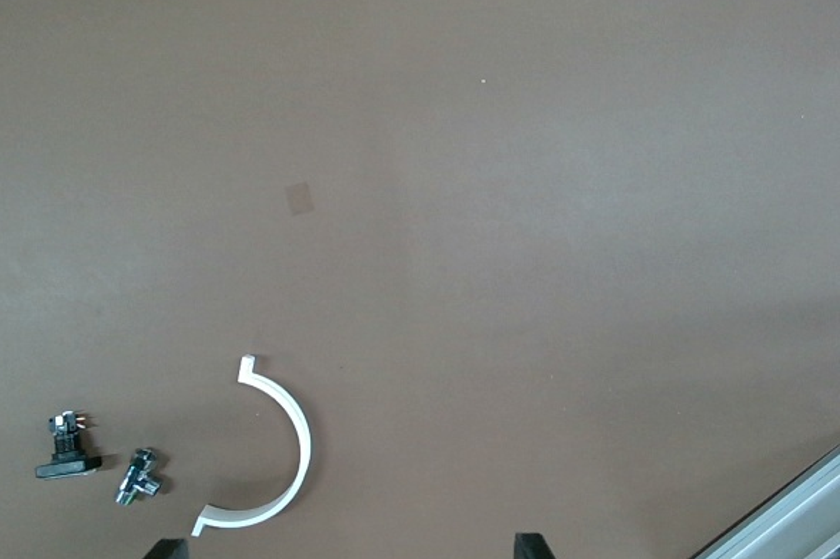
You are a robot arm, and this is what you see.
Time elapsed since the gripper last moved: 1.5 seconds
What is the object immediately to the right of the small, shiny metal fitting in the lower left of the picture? A white, C-shaped curved piece
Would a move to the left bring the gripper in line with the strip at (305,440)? yes
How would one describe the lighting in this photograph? Soft and somewhat dim, with faint shadows
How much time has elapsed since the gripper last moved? 1.5 seconds
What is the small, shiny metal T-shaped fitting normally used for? It is normally used to join pipes or hoses so that flow can branch.
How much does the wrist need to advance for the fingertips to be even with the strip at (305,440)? 39.2 centimetres
